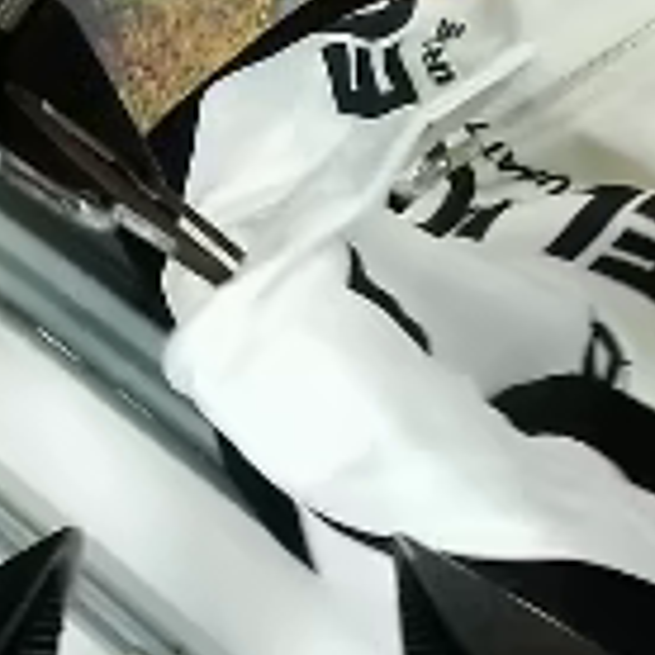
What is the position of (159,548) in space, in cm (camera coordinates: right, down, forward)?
(-8.1, 10.6, 51.2)

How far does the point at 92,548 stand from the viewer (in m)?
0.524

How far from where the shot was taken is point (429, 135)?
407 mm

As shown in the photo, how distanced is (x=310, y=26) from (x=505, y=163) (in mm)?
99

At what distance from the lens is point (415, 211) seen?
416 mm

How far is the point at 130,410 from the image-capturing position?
0.515 m

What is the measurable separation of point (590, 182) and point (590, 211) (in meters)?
0.011

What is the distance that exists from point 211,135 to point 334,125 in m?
0.067

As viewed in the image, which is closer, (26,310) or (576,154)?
(576,154)

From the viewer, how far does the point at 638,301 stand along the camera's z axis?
0.383 metres

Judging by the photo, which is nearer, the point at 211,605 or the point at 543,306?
the point at 543,306

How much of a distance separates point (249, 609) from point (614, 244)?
238 mm

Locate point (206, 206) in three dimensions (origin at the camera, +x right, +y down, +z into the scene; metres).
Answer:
(-0.052, -0.052, 0.473)

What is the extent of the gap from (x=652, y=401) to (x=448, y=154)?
0.370 ft

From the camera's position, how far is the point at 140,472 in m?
0.514

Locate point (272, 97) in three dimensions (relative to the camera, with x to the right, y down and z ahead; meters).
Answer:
(-0.022, -0.091, 0.443)

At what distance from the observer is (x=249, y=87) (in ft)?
1.481

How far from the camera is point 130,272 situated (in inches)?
20.22

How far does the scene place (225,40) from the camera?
1.513ft

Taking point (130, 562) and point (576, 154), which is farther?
point (130, 562)

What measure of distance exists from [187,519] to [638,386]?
0.727 ft
